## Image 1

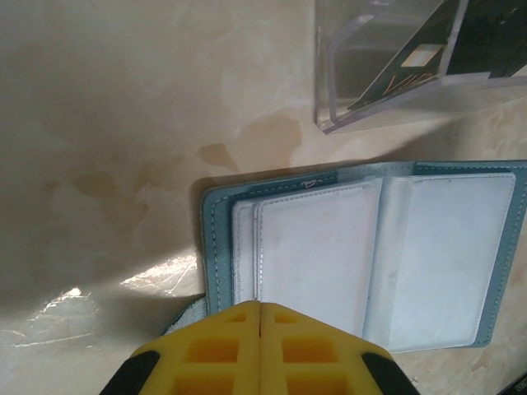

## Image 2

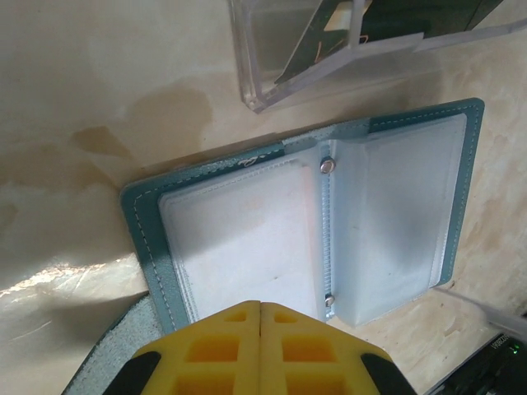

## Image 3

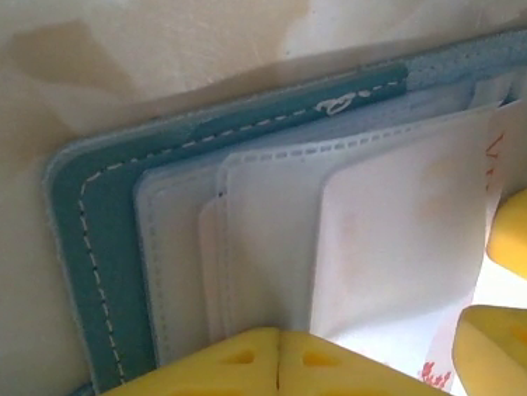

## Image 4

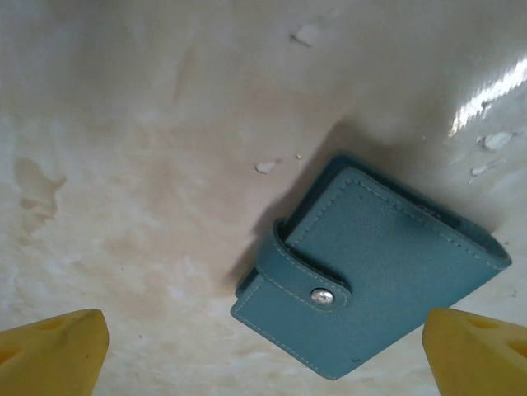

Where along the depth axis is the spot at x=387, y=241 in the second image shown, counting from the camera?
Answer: 14.3 centimetres
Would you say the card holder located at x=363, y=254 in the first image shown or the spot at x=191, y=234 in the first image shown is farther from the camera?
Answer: the card holder located at x=363, y=254 in the first image shown
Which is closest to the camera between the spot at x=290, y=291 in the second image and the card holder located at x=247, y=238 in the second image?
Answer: the card holder located at x=247, y=238 in the second image
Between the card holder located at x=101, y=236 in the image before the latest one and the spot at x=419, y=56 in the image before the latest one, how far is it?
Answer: 5.9 centimetres
